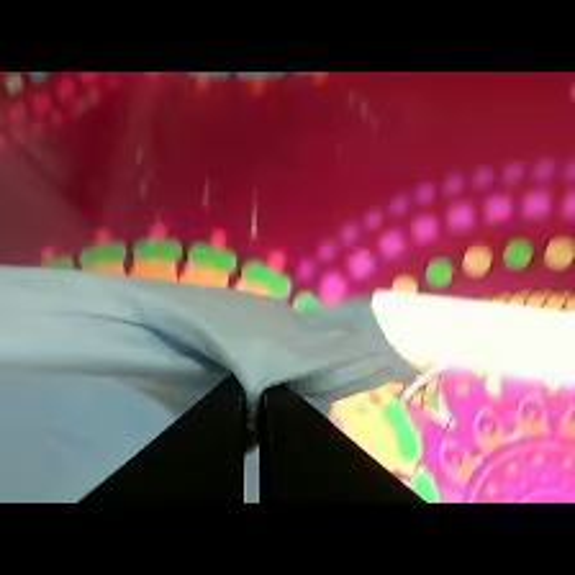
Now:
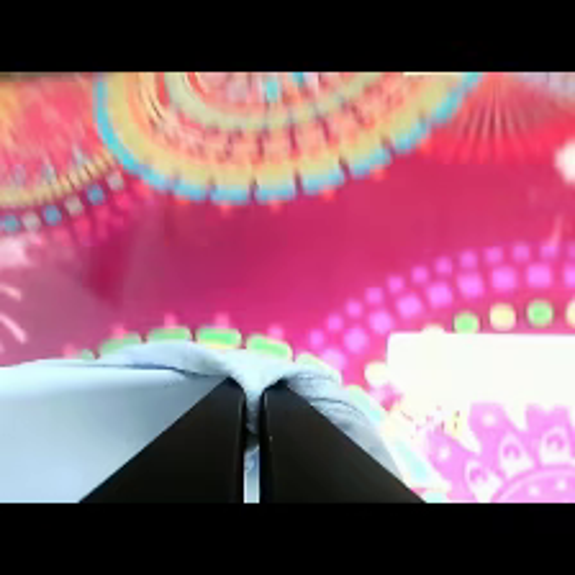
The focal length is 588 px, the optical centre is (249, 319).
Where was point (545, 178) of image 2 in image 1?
out of view
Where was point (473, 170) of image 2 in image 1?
out of view
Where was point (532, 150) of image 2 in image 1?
out of view
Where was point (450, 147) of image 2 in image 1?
out of view
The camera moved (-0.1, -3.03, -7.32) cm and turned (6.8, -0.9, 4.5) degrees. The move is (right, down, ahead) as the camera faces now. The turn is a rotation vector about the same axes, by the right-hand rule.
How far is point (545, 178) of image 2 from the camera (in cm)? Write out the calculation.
In image 1: out of view, so can't triangulate
Depth ≈ 61.9 cm
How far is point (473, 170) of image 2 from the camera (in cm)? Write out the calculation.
In image 1: out of view, so can't triangulate
Depth ≈ 64.8 cm
